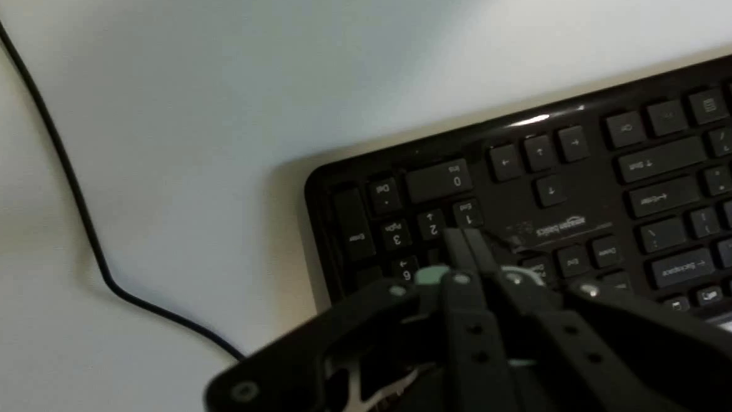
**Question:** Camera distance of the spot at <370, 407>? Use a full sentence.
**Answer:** The distance from the camera to the spot at <370, 407> is 113 millimeters.

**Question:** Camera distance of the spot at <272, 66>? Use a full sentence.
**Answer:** The distance from the camera to the spot at <272, 66> is 244 millimeters.

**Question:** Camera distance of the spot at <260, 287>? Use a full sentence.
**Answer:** The distance from the camera to the spot at <260, 287> is 244 millimeters.

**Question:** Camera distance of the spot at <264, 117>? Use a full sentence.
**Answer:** The distance from the camera to the spot at <264, 117> is 244 millimeters.

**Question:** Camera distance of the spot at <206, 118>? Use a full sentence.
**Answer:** The distance from the camera to the spot at <206, 118> is 242 millimeters.

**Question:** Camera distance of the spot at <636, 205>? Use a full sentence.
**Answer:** The distance from the camera to the spot at <636, 205> is 235 millimeters.

